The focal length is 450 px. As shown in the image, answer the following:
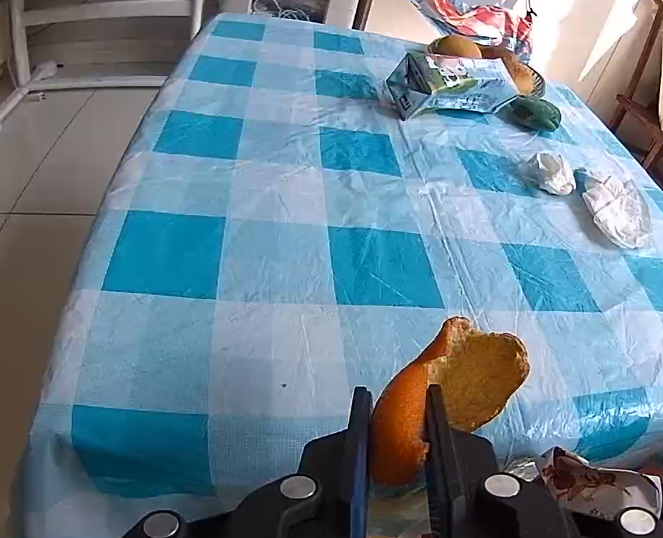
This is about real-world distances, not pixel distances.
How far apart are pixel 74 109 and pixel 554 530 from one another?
138.8 cm

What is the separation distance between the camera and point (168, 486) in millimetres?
158

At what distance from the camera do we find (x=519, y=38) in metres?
1.060

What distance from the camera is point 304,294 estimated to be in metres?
0.210

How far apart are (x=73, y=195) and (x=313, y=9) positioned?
0.760 m

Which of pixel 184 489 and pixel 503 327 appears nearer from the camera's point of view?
pixel 184 489

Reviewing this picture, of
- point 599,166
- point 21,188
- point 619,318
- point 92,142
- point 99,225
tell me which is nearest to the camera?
point 99,225

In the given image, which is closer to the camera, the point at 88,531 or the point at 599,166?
the point at 88,531

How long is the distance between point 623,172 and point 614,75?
3.793 feet

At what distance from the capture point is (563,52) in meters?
1.141

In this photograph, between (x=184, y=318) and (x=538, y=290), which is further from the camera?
(x=538, y=290)

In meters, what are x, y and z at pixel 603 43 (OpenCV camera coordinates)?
(0.841, -0.745, 1.102)

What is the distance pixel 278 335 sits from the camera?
19.1cm

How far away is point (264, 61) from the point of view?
1.284 ft

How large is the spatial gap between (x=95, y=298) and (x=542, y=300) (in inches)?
9.28

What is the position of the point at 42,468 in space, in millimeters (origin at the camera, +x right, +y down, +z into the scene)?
(-123, 79, 143)

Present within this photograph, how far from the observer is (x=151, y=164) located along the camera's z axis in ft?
0.842

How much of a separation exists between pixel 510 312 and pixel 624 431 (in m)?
0.093

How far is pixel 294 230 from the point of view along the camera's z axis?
0.786ft

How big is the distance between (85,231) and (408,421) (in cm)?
87.0

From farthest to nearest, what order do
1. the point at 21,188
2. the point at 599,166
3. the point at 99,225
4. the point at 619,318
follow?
the point at 21,188 > the point at 599,166 > the point at 619,318 > the point at 99,225

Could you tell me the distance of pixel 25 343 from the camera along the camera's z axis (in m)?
0.610

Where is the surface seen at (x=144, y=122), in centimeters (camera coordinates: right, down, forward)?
(-13.5, -10.4, 28.8)
